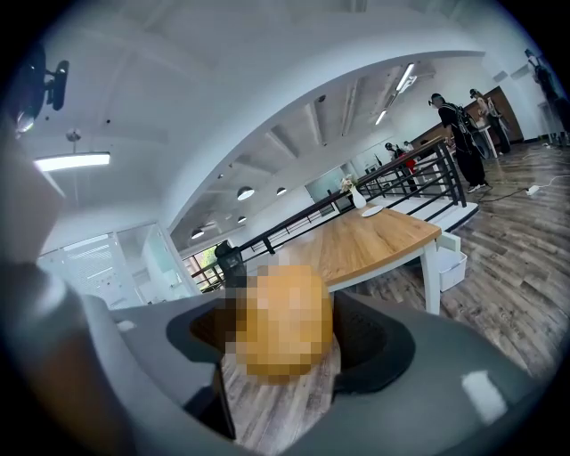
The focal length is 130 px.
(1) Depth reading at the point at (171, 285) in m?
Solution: The camera is 2.61 meters from the point at (171, 285).
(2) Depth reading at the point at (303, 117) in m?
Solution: The camera is 3.73 meters from the point at (303, 117).
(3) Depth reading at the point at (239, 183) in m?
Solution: The camera is 5.78 meters from the point at (239, 183).
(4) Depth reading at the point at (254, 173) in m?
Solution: The camera is 5.64 meters from the point at (254, 173).
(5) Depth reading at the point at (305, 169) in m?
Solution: The camera is 6.56 meters from the point at (305, 169).
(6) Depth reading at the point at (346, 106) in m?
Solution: The camera is 3.46 meters from the point at (346, 106).
